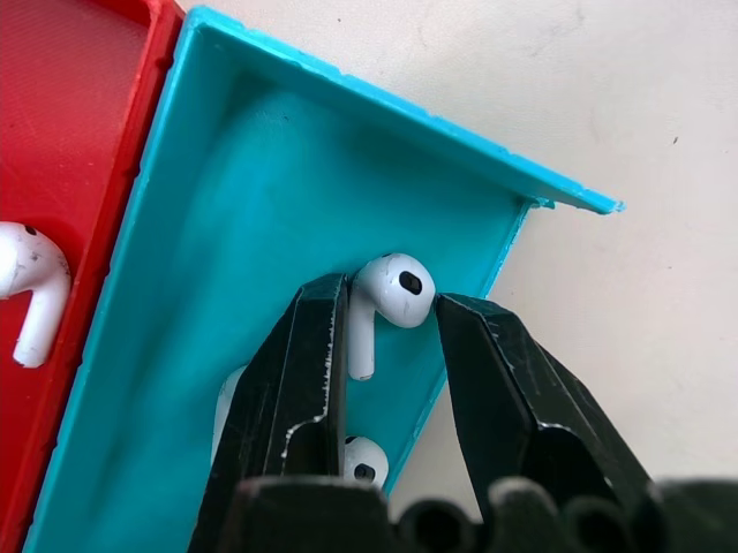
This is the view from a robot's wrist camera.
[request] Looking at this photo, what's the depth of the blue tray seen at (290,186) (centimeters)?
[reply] 9.5
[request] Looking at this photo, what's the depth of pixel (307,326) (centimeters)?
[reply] 7.6
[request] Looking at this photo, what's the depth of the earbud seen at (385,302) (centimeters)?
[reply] 9.1
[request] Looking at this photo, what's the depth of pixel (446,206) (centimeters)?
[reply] 10.0
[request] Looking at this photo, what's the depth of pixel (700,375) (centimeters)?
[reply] 11.9
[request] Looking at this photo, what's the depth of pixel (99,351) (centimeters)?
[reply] 7.5
